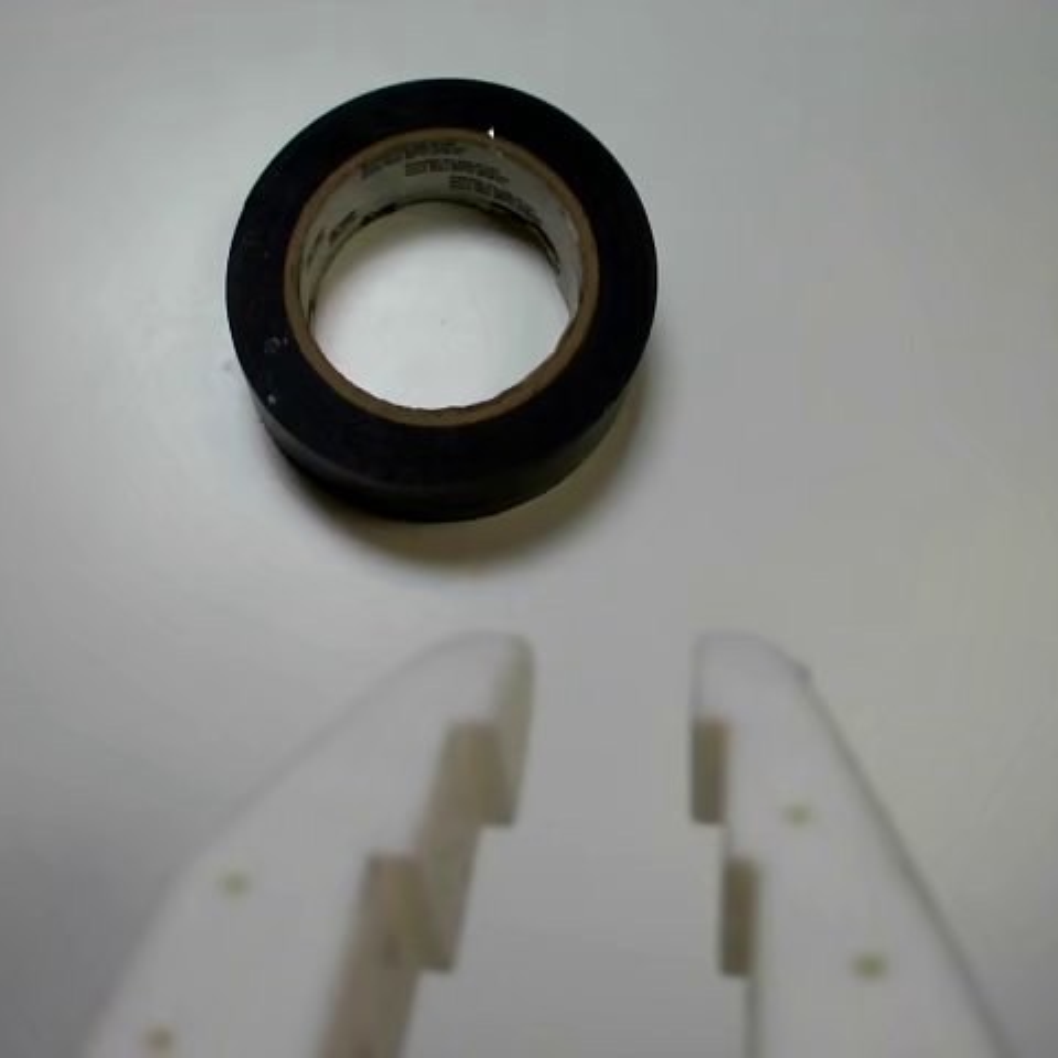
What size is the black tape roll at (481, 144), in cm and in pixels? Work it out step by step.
Actual size ≈ 14.6 cm
Edges: (341, 494), (530, 98)
Apparent size = sqrt((530 - 341)^2 + (494 - 98)^2) = 439 px
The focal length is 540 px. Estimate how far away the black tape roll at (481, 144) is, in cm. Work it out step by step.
Distance = focal length * actual size / apparent size = 540 * 14.6 / 439 = 18.0 cm
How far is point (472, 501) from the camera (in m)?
0.17
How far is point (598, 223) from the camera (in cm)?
17.7
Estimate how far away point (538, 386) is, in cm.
16.9
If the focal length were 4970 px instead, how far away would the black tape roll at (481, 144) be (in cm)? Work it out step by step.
Distance = focal length * actual size / apparent size = 4970 * 14.6 / 439 = 165.3 cm
